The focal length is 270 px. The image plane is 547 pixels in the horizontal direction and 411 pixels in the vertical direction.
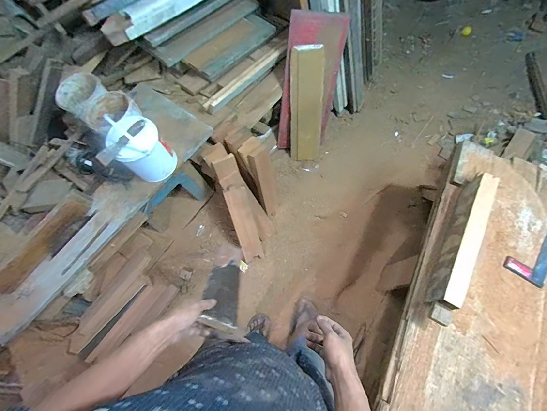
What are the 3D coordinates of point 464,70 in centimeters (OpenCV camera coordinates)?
(151.6, -106.7, 212.5)

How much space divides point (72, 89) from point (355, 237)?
61.65 inches

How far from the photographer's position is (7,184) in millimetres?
1128

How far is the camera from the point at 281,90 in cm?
153.6

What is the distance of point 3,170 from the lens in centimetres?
133.3

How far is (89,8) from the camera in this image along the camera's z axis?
1130 millimetres

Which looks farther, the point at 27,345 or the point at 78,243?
the point at 27,345

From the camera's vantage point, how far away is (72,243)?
1060mm

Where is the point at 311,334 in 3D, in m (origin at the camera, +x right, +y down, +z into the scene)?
(0.087, 0.300, 0.624)

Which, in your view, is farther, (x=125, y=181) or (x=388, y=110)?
(x=388, y=110)

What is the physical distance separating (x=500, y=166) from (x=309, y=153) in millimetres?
939

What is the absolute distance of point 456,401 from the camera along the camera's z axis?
2.483 ft

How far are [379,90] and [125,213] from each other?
184.5 centimetres

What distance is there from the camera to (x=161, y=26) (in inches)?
48.73

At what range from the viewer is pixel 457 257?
2.615 feet

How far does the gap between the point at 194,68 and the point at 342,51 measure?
0.79 m

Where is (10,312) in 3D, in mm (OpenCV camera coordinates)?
(-960, 390, 982)

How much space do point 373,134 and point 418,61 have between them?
0.88m

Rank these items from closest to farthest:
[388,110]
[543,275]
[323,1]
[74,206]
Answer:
[543,275] < [74,206] < [323,1] < [388,110]

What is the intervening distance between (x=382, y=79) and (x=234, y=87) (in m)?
1.23

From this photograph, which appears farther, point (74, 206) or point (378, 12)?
point (378, 12)

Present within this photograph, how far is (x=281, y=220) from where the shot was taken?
158.4cm

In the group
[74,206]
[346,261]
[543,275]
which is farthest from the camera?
[346,261]
